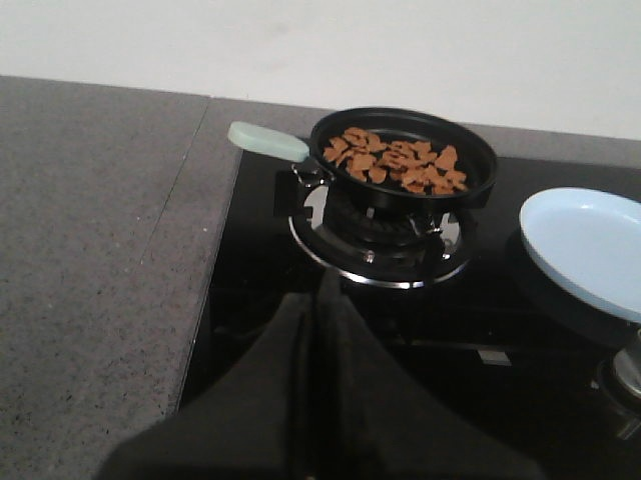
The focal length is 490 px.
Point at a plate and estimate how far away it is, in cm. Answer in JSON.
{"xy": [582, 234], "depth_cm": 48.2}
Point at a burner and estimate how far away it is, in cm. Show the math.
Location: (377, 247)
Edges: (289, 224), (467, 259)
Size in the image = sqrt((467 - 289)**2 + (259 - 224)**2) = 181 px
Physical size ~ 16.1 cm
Distance = focal length * physical size / size in the image = 490 * 16.1 / 181 = 43.6 cm
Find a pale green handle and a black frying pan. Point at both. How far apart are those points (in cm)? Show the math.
Pale green handle: pixel (254, 139), depth ~ 35.1 cm
Black frying pan: pixel (395, 124), depth ~ 49.7 cm
Offset in the image plane ~ 12.8 cm
Depth offset = 49.7 - 35.1 = 14.6 cm
Total distance = sqrt(offset in the image plane**2 + depth offset**2) = sqrt(12.8**2 + 14.6**2) = 19.4 cm
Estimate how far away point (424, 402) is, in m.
0.073
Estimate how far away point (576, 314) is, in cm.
40.6
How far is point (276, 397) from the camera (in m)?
0.072
